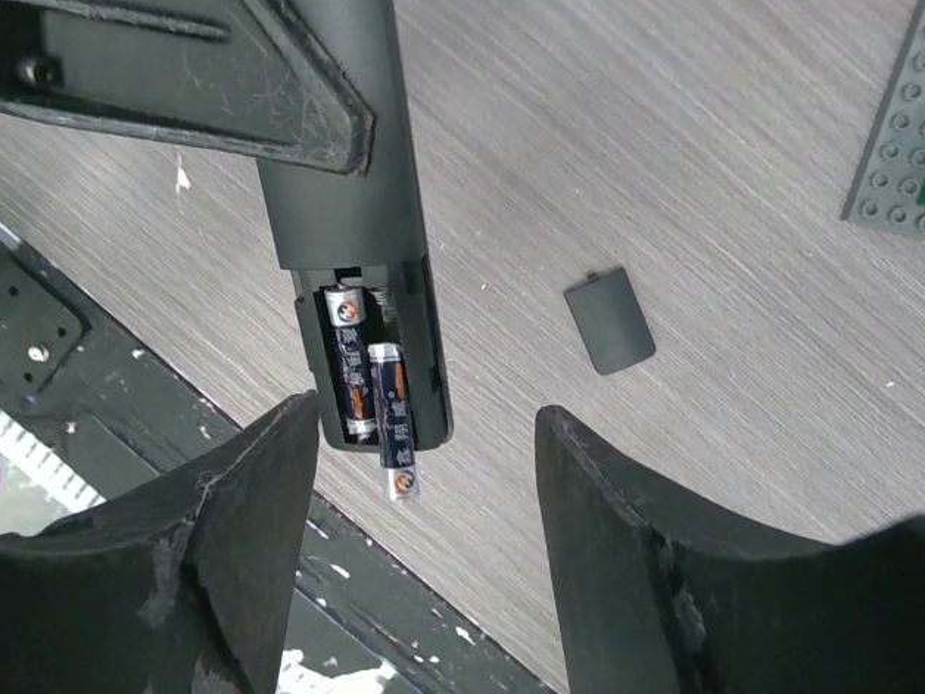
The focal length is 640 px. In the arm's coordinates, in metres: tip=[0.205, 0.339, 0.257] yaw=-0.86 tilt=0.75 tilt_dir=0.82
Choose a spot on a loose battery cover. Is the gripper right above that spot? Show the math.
Loose battery cover: pixel (609, 320)
Where the gripper would land: (433, 394)
Gap right in the picture ≈ 0.082 m
Gap up in the picture ≈ 0.000 m
Picture right, in the arm's axes = (cos(yaw), sin(yaw)) = (cos(-0.86), sin(-0.86)) = (0.652, -0.758)
Picture up, in the arm's axes = (-sin(yaw), cos(yaw)) = (0.758, 0.652)
Move = gap right · picture right + gap up · picture up = 0.082 · (0.652, -0.758) + 0.000 · (0.758, 0.652) = (0.053, -0.062) m
New position = tip + move = (0.205, 0.339) + (0.053, -0.062) = (0.258, 0.277) m
Distance to move = √(0.053² + (-0.062)²) = 0.082 m
Lined up (within 0.02 m)? 0.082 ≥ 0.02, so no
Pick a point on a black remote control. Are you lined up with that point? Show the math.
Black remote control: pixel (351, 223)
Where the gripper would land: (433, 394)
Gap right in the picture ≈ -0.020 m
Gap up in the picture ≈ 0.045 m
Picture right, in the arm's axes = (cos(yaw), sin(yaw)) = (cos(-0.86), sin(-0.86)) = (0.652, -0.758)
Picture up, in the arm's axes = (-sin(yaw), cos(yaw)) = (0.758, 0.652)
Move = gap right · picture right + gap up · picture up = -0.020 · (0.652, -0.758) + 0.045 · (0.758, 0.652) = (0.021, 0.044) m
New position = tip + move = (0.205, 0.339) + (0.021, 0.044) = (0.226, 0.383) m
Distance to move = √(0.021² + 0.044²) = 0.049 m
Lined up (within 0.02 m)? 0.049 ≥ 0.02, so no
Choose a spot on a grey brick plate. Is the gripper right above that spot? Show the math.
Grey brick plate: pixel (891, 164)
Where the gripper would land: (433, 394)
Gap right in the picture ≈ 0.232 m
Gap up in the picture ≈ 0.090 m
Picture right, in the arm's axes = (cos(yaw), sin(yaw)) = (cos(-0.86), sin(-0.86)) = (0.652, -0.758)
Picture up, in the arm's axes = (-sin(yaw), cos(yaw)) = (0.758, 0.652)
Move = gap right · picture right + gap up · picture up = 0.232 · (0.652, -0.758) + 0.090 · (0.758, 0.652) = (0.219, -0.117) m
New position = tip + move = (0.205, 0.339) + (0.219, -0.117) = (0.424, 0.222) m
Distance to move = √(0.219² + (-0.117)²) = 0.248 m
Lined up (within 0.02 m)? 0.248 ≥ 0.02, so no
